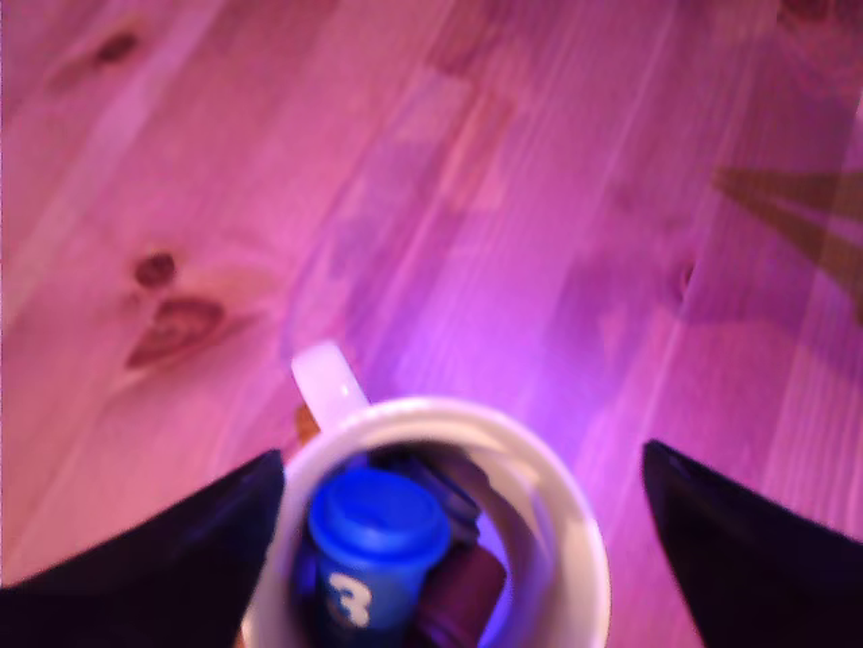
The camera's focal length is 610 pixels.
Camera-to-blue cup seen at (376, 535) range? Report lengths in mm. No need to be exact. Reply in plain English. In this image, the depth of the blue cup seen at (376, 535) is roughly 145 millimeters.
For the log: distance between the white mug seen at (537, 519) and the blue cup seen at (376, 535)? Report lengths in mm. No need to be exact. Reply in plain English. The distance from the white mug seen at (537, 519) to the blue cup seen at (376, 535) is 50 millimeters.
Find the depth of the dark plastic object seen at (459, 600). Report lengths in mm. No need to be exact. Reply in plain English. The z-distance from the camera to the dark plastic object seen at (459, 600) is 167 millimeters.
